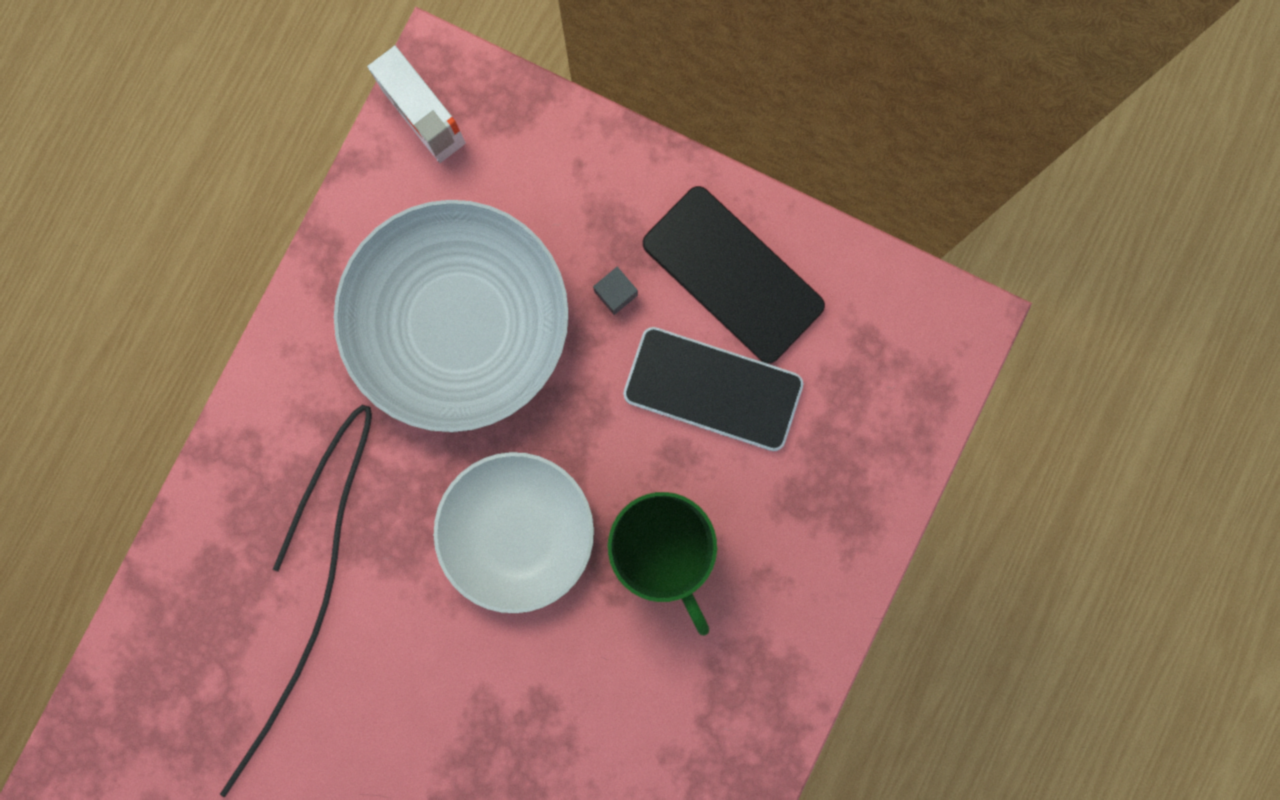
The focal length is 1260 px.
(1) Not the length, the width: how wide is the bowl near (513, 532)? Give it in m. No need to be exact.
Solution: 0.13
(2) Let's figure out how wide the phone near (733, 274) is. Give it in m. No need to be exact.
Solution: 0.08
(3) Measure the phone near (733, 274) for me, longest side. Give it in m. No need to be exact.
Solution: 0.15
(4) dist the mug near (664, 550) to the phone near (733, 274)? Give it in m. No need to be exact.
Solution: 0.24
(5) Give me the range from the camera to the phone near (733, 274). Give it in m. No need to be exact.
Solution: 1.07
